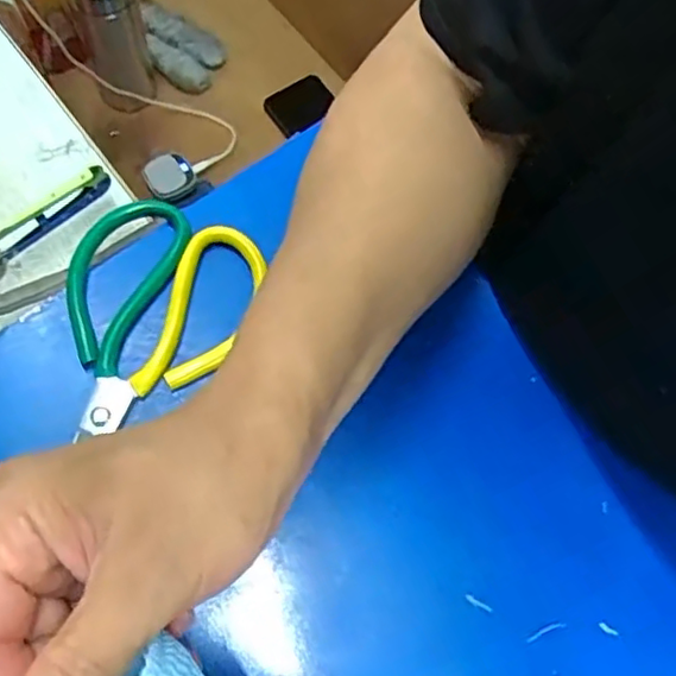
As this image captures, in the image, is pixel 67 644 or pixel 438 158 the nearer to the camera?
pixel 67 644

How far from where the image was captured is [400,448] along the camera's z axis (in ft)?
1.372

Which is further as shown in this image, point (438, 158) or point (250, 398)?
point (438, 158)

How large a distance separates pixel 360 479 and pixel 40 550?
237 mm

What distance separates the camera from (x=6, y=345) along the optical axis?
1.214 ft

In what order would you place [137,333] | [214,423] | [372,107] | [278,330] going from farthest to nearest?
[137,333]
[372,107]
[278,330]
[214,423]

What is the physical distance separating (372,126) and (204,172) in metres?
0.614

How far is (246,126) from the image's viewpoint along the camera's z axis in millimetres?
935

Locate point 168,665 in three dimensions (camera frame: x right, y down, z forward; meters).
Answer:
(-0.045, 0.087, 0.188)

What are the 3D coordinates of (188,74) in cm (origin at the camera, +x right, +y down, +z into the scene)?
(-19.7, -34.6, 92.9)

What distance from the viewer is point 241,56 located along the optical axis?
3.089 feet

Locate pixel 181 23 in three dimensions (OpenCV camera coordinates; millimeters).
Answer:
(-210, -420, 943)

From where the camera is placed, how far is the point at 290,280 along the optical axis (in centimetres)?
27.1

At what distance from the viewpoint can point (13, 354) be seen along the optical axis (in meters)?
0.370

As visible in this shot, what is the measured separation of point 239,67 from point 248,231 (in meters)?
0.611

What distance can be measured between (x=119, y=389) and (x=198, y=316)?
0.059 m

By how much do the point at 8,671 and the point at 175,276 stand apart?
0.783ft

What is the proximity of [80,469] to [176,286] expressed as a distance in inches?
7.87

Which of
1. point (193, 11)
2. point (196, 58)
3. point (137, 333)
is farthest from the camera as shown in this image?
point (193, 11)

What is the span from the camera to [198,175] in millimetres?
885

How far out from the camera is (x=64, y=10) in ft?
2.804

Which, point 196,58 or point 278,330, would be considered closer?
point 278,330

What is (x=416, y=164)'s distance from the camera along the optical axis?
0.318 m
